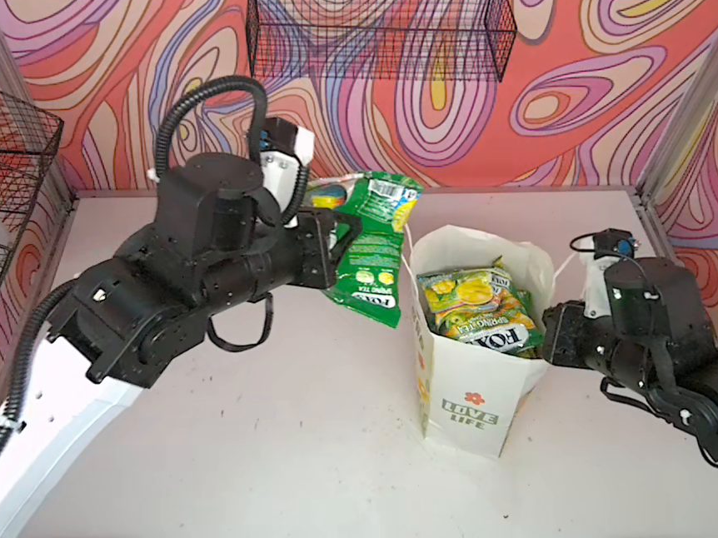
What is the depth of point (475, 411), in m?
0.797
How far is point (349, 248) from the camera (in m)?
0.597
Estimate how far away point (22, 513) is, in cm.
40.6
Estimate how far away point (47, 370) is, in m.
0.402
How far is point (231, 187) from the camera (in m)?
0.419
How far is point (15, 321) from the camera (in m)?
1.085
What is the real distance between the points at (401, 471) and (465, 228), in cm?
35.8
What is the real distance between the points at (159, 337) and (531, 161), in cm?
101.2
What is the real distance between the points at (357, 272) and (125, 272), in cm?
23.6
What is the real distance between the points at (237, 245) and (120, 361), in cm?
11.5
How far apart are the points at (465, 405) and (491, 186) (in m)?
0.611
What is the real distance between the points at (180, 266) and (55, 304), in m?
0.089
